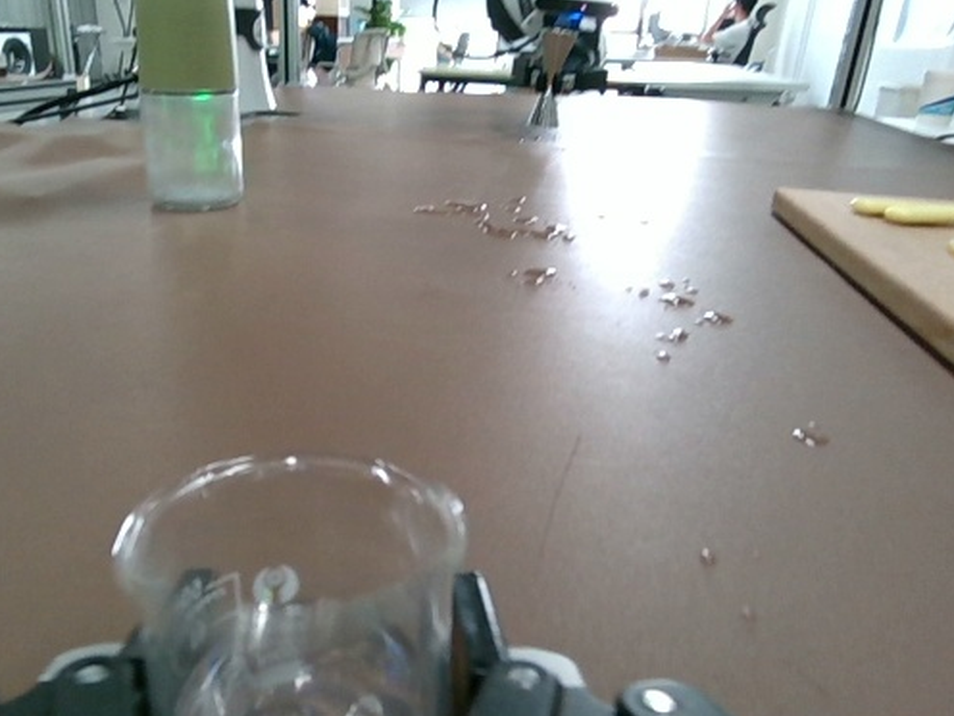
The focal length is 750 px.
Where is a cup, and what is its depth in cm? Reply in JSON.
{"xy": [258, 641], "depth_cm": 11.8}
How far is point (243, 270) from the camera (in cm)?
42.4
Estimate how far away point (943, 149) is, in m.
0.96
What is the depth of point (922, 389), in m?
0.30
